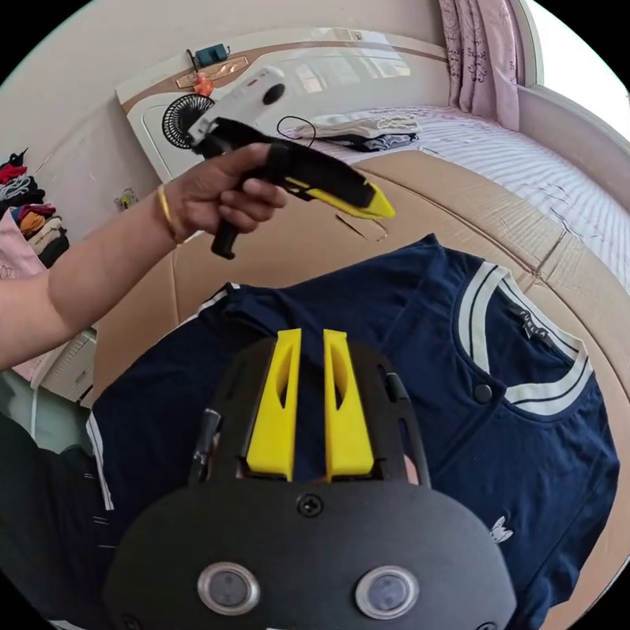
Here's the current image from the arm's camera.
Does pixel (x=401, y=274) lie beyond 600 mm of the camera? True or false?
false
Estimate how far from the lens pixel (x=160, y=297) is. A rough figure will do.
568 mm
Pixel (x=401, y=274) to pixel (x=145, y=316), how far? A rough figure will do.
679 mm
How far is it from pixel (x=193, y=388) over to pixel (x=195, y=160)? A rough figure will do.
1593 mm
How much distance separates the camera from pixel (x=197, y=366)? A rough figure will do.
391 mm
